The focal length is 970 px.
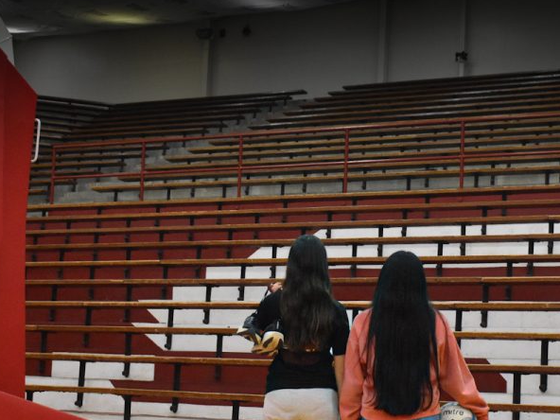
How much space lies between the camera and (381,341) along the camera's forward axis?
3111 mm

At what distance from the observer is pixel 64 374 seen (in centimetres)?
604

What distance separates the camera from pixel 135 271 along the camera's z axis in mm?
7180

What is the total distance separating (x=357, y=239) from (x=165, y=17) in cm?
1039

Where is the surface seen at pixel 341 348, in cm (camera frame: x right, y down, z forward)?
(21, 47, 323)

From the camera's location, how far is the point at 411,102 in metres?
11.9

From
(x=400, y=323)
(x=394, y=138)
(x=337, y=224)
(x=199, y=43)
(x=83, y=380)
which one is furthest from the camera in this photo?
(x=199, y=43)

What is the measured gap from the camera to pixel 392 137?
10.2 meters

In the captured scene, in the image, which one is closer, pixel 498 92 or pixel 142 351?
pixel 142 351

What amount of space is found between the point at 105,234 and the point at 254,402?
3489 mm

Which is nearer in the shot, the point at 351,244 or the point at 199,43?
the point at 351,244

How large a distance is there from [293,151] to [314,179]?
5.16 ft

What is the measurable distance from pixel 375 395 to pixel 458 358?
1.03 ft

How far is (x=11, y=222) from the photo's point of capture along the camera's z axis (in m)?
3.69

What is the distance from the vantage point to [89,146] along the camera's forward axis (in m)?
9.54

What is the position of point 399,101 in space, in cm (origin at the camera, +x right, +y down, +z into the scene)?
(149, -134, 1204)

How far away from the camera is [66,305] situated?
634cm

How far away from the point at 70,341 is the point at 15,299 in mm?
2957

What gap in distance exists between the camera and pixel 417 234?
712cm

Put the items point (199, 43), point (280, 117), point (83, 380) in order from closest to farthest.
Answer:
point (83, 380) < point (280, 117) < point (199, 43)

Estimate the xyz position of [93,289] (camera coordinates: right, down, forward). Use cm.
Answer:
(-133, 57, 700)

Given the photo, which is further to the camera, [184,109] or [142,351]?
[184,109]

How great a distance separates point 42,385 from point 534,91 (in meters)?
7.57
